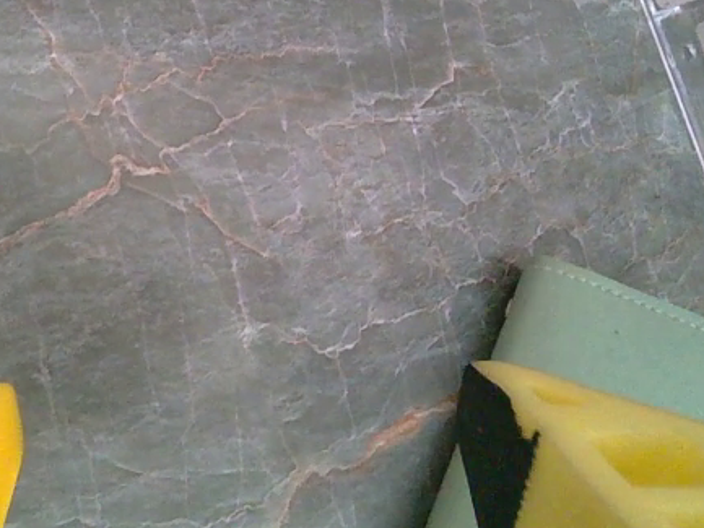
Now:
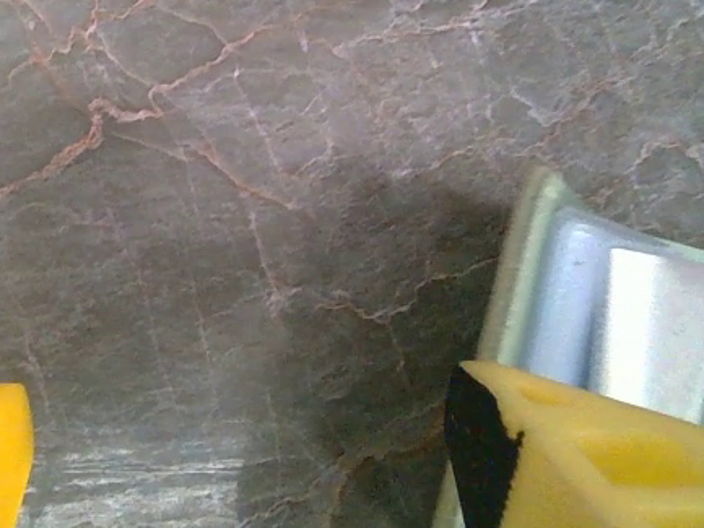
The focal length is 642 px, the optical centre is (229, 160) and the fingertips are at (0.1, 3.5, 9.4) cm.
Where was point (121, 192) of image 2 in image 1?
[130, 233]
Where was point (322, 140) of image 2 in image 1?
[293, 202]
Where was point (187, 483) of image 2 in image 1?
[164, 488]
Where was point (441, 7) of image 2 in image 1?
[390, 103]
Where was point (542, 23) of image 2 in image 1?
[465, 122]
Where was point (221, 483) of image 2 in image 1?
[192, 490]
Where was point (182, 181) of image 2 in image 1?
[181, 228]
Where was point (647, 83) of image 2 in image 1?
[543, 176]
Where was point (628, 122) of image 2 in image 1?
[527, 206]
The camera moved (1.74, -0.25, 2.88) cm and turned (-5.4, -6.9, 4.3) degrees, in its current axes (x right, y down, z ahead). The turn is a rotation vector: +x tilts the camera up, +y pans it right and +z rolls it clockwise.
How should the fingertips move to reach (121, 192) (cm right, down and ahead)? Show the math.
In image 1: (130, 233)
Lens distortion: small
Without the rotation = (130, 233) rotated by (5.4, 6.9, -4.3) degrees = (212, 176)
Parallax in x = 212 - 121 = 91 px
Pixels from centre = 212 - 229 = -17 px
Depth = (focal length × move right - pixels from centre × move ahead) / parallax = (642 × 1.74 - (-17) × 2.88) / 91 = (1117.08 - (-48.96)) / 91 = 1166.04 / 91 = 12.8 cm
Right of the camera = (x - centre x) × depth / focal length = (121 - 229) × 12.8 / 642 = -2.2 cm
Down from the camera = (y - centre y) × depth / focal length = (192 - 160) × 12.8 / 642 = 0.6 cm
Offset = (right, down, depth) - fingertips = (-2.2, 0.6, 12.8) - (0.1, 3.5, 9.4) = (-2.3, -2.9, 3.4) cm
Would the fingertips close on that exact spot? no
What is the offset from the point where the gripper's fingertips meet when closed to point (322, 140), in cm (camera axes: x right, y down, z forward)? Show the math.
In image 1: (293, 202)
Lens distortion: small
Without the rotation = (293, 202) rotated by (5.4, 6.9, -4.3) degrees = (373, 134)
Parallax in x = 373 - 322 = 51 px
Pixels from centre = 373 - 229 = 144 px
Depth = (focal length × move right - pixels from centre × move ahead) / parallax = (642 × 1.74 - 144 × 2.88) / 51 = (1117.08 - 414.72) / 51 = 702.36 / 51 = 13.8 cm
Right of the camera = (x - centre x) × depth / focal length = (322 - 229) × 13.8 / 642 = 2.0 cm
Down from the camera = (y - centre y) × depth / focal length = (140 - 160) × 13.8 / 642 = -0.4 cm
Offset = (right, down, depth) - fingertips = (2.0, -0.4, 13.8) - (0.1, 3.5, 9.4) = (1.9, -3.9, 4.4) cm
Would the fingertips close on that exact spot? no
